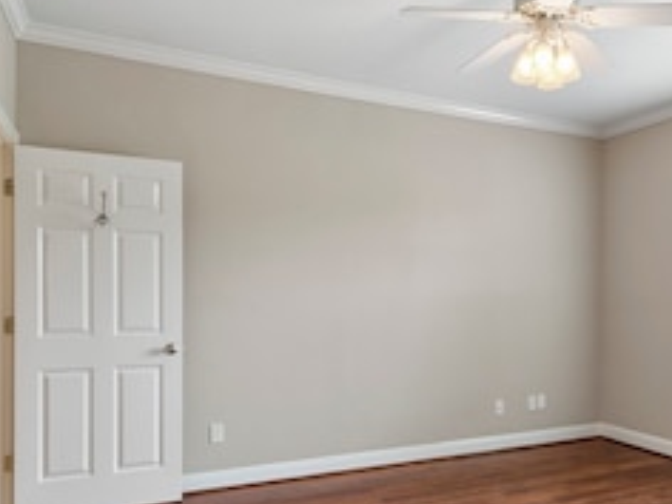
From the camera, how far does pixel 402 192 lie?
4832mm

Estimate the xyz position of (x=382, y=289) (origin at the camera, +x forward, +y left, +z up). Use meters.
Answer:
(4.76, -0.41, -0.28)

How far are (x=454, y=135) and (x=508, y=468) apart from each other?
249 cm

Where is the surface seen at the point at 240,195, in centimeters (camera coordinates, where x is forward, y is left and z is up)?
(448, 52, 35)

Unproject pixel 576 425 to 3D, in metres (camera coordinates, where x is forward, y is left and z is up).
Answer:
(5.19, -2.06, -1.47)

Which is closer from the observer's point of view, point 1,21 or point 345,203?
point 1,21

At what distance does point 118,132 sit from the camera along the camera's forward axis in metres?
4.28

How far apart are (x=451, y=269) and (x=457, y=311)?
0.33 m

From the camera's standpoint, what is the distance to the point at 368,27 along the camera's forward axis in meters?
3.70

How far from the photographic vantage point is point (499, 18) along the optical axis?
271cm

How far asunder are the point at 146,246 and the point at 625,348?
11.8 feet

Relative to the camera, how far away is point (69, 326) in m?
3.98

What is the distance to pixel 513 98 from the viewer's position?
4705 millimetres

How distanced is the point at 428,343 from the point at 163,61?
2517 millimetres

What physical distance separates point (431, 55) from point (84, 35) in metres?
1.95

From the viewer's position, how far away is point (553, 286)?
520 cm

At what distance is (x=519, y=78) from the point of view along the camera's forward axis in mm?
2878

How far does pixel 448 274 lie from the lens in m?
4.94

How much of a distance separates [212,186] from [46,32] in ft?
3.79

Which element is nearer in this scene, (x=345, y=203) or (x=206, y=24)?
(x=206, y=24)
